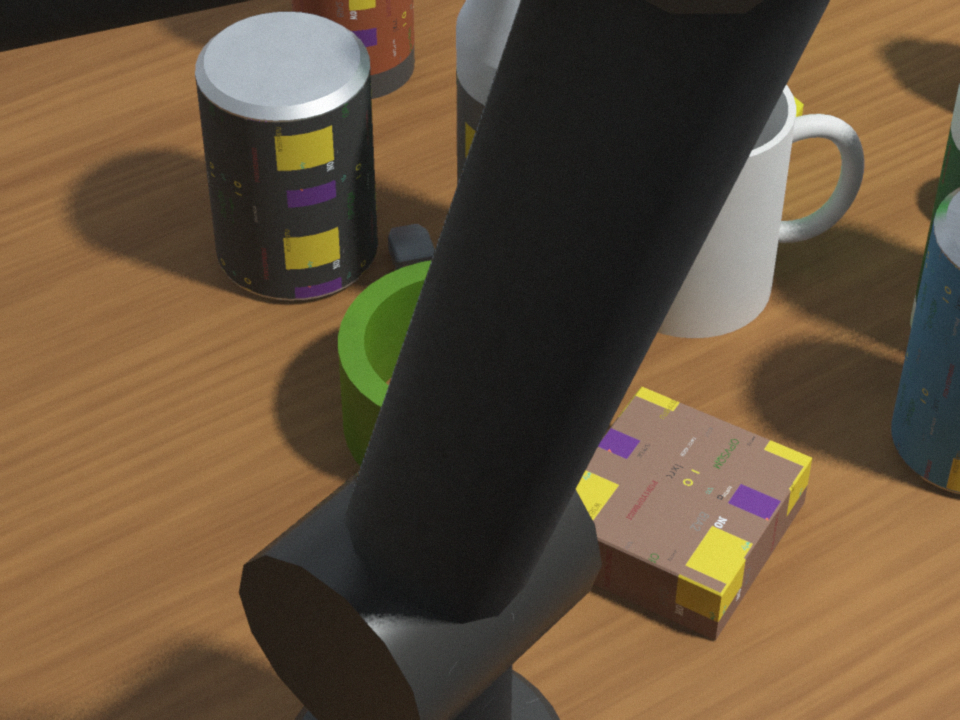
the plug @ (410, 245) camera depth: 94cm
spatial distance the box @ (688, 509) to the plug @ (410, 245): 21cm
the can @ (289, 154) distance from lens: 86cm
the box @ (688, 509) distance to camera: 80cm
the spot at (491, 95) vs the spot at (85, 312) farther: the spot at (85, 312)
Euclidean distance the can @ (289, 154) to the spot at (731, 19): 49cm
